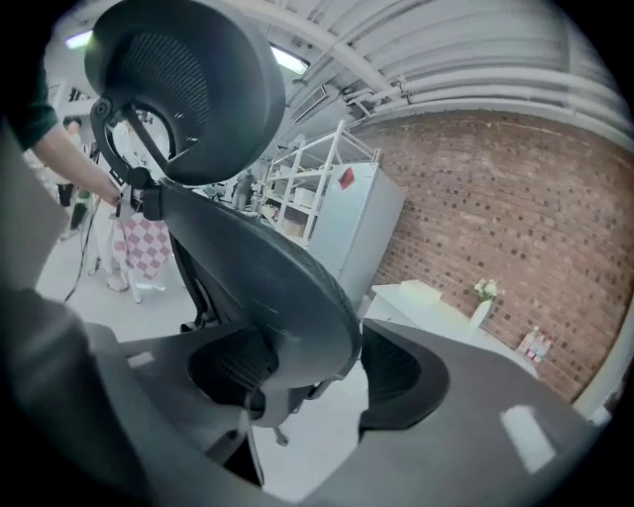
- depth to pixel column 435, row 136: 104.2 cm
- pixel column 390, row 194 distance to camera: 112.5 cm
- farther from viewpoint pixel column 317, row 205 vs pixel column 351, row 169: pixel column 317, row 205
